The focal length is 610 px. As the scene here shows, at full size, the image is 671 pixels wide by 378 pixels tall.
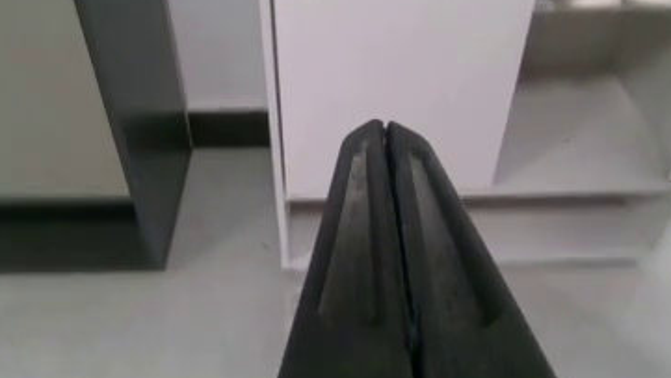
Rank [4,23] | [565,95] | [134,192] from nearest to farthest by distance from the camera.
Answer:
[4,23]
[134,192]
[565,95]

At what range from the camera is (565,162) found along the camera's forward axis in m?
0.75

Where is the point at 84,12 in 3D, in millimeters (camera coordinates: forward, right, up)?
(539, -224, 157)

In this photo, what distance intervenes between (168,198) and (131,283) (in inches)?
4.65

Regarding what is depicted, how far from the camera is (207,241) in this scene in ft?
2.74

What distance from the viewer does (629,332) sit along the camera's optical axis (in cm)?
75.1

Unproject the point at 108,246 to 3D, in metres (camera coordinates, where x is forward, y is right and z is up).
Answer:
(0.787, -0.291, -0.073)

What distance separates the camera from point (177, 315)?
0.76 meters

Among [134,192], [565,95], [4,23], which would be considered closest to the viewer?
[4,23]

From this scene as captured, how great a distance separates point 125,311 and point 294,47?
0.40m

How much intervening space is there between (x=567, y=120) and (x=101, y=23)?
57.5 cm

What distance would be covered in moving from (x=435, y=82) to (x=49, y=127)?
39.2cm

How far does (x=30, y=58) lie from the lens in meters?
0.57

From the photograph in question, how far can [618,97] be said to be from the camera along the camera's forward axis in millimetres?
843

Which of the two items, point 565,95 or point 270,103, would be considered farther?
point 565,95

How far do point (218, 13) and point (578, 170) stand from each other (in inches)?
20.06

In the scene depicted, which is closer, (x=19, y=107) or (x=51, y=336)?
(x=19, y=107)

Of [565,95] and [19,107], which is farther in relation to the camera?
[565,95]

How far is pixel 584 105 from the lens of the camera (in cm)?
82.8

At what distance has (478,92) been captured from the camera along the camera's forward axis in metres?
0.61

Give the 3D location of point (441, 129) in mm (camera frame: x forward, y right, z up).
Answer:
(643, 109, 63)

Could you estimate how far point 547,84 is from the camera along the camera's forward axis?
859mm

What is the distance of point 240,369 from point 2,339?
0.29m
